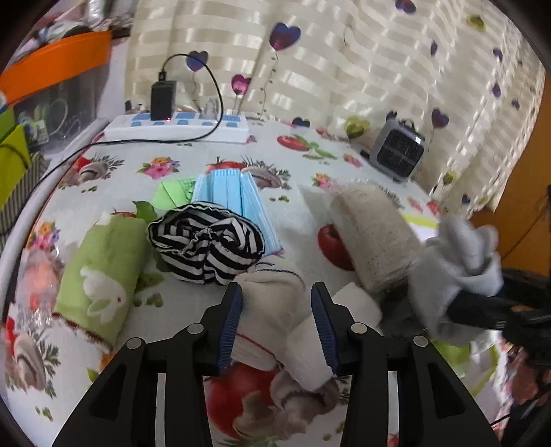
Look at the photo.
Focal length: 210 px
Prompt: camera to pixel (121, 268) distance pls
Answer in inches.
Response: 4.9 inches

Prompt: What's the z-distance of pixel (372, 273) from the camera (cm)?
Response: 17.8 centimeters

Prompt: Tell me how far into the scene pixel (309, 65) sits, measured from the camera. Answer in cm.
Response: 33.1 centimeters

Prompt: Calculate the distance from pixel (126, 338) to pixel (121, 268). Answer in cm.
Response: 5.3 centimeters

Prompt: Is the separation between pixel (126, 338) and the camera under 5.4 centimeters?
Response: no

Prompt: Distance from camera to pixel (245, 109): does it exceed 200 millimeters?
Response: yes

